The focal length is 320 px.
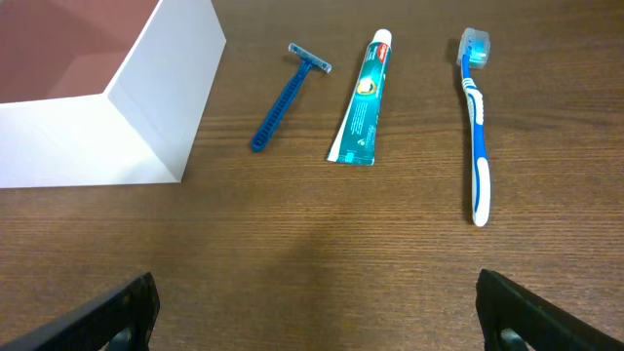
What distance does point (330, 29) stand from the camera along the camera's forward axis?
0.346 metres

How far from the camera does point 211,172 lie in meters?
0.255

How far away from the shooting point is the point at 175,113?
0.251 metres

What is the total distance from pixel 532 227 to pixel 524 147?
0.064 metres

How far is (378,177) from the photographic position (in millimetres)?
231

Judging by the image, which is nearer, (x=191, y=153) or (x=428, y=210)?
(x=428, y=210)

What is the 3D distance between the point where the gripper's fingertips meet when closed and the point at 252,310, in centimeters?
11.3

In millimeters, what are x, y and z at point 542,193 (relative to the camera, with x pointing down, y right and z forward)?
(13, 154, 207)

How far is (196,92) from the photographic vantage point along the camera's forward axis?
0.288 meters

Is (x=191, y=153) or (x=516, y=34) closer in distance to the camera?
(x=191, y=153)

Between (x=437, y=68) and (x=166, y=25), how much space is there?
9.17 inches

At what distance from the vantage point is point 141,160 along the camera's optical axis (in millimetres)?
233

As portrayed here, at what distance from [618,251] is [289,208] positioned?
0.655 feet

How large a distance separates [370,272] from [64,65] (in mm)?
402

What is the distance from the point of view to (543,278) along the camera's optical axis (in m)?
0.179

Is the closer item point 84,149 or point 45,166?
point 84,149

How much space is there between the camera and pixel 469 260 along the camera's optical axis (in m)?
0.190

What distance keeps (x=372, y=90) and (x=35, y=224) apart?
0.956 ft

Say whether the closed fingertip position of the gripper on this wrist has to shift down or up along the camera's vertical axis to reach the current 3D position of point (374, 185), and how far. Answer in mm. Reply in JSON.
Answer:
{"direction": "up", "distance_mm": 27}

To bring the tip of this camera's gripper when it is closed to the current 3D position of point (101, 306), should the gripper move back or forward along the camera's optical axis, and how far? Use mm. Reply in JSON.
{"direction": "back", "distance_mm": 23}

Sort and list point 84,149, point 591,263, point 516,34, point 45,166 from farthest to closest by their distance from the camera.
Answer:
point 516,34, point 45,166, point 84,149, point 591,263

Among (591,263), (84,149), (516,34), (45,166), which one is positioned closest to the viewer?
(591,263)

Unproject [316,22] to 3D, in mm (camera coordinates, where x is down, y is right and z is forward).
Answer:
(-171, 8, 357)

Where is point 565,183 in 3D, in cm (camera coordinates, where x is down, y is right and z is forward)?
(0.6, 17.1, 20.9)

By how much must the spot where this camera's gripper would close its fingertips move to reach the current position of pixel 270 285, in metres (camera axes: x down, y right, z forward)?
(0.035, -0.024, 0.103)

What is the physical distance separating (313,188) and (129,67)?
0.146m

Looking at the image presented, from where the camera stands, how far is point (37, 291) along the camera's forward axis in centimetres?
21.7
